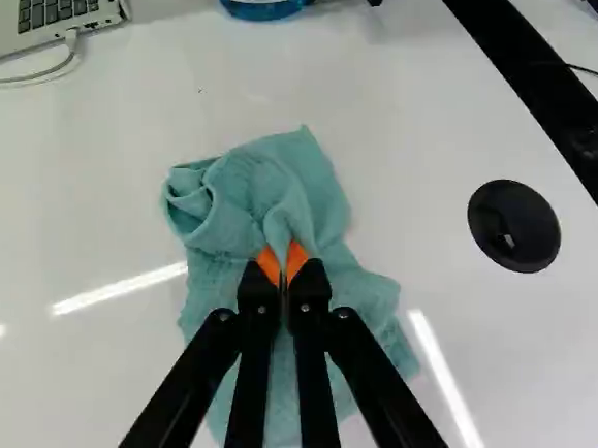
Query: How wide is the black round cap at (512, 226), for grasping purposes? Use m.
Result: about 0.091 m
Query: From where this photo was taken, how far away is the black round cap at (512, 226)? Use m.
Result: about 0.227 m
